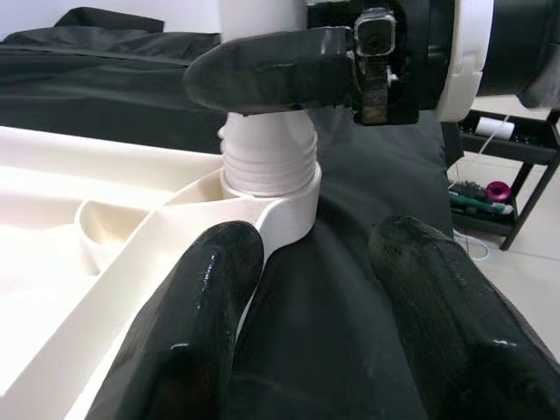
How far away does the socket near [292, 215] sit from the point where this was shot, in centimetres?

19.4 centimetres

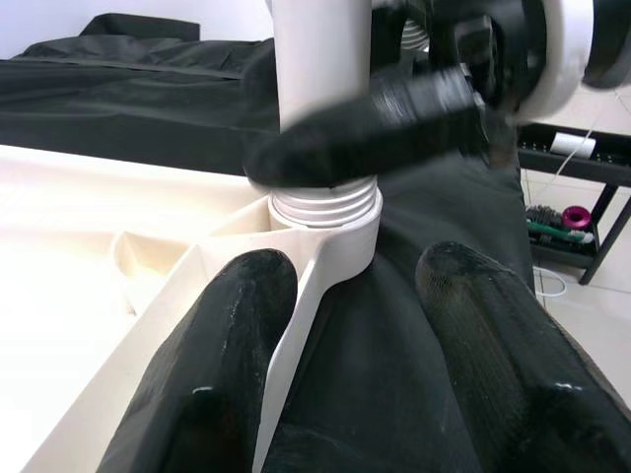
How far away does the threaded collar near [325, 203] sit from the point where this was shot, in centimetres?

17.6 centimetres

